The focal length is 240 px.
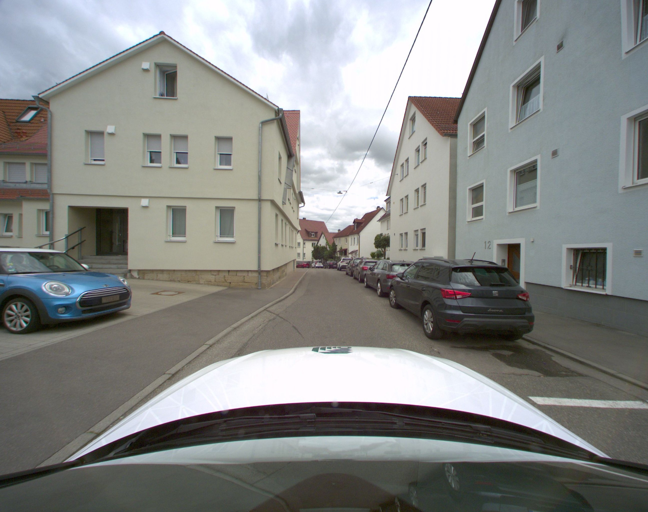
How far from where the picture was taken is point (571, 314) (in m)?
6.06

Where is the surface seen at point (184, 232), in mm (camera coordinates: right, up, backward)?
(-6308, 953, -10645)

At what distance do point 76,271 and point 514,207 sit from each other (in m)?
12.1

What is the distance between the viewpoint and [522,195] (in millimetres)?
7770

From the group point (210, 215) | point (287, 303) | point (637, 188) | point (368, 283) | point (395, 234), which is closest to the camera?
point (637, 188)

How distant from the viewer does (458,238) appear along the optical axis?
1121 cm

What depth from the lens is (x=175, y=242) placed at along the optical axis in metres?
10.1

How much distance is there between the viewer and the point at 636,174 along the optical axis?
16.5 ft

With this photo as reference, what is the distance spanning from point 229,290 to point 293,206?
11.2 m

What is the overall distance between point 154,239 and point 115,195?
231 centimetres

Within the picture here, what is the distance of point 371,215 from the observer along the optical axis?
4269 centimetres

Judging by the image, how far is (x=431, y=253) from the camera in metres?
14.0

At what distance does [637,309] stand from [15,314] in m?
11.5

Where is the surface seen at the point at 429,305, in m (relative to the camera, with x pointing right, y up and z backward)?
(1.96, -0.97, -4.71)

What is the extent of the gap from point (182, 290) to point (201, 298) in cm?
167

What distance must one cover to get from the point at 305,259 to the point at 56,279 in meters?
60.6

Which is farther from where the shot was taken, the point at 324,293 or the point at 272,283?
the point at 272,283

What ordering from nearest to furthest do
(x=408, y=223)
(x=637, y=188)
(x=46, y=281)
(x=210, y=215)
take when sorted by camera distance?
(x=46, y=281), (x=637, y=188), (x=210, y=215), (x=408, y=223)

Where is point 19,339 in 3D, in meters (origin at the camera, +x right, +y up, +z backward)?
(-4.90, -1.32, -3.84)

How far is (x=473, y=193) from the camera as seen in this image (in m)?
10.4

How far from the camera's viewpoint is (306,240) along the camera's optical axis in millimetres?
64543

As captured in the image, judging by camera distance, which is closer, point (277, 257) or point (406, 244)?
point (277, 257)
